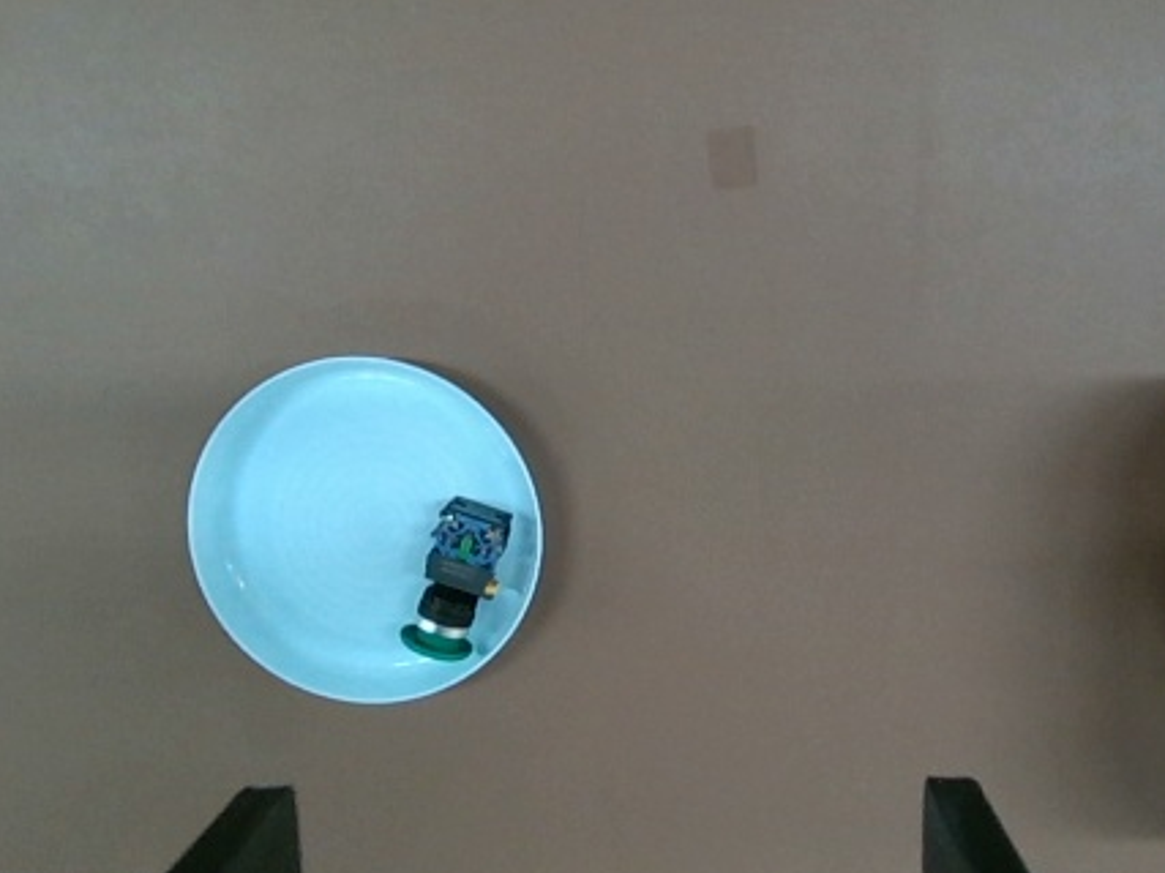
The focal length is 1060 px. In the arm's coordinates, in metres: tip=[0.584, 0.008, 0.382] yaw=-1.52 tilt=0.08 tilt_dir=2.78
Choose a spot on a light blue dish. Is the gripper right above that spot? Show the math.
Light blue dish: at (328, 473)
Spot straight below the gripper: (688, 403)
Gap right in the picture ≈ -0.191 m
Gap up in the picture ≈ -0.034 m
Picture right, in the arm's axes = (cos(yaw), sin(yaw)) = (cos(-1.52), sin(-1.52)) = (0.051, -0.999)
Picture up, in the arm's axes = (-sin(yaw), cos(yaw)) = (0.999, 0.051)
Move = gap right × picture right + gap up × picture up = -0.191 × (0.051, -0.999) + (-0.034) × (0.999, 0.051) = (-0.044, 0.189) m
New position = tip + move = (0.584, 0.008) + (-0.044, 0.189) = (0.540, 0.197) m
Length of the move = √((-0.044)² + 0.189²) = 0.194 m
Lined up (within 0.02 m)? 0.194 ≥ 0.02, so no
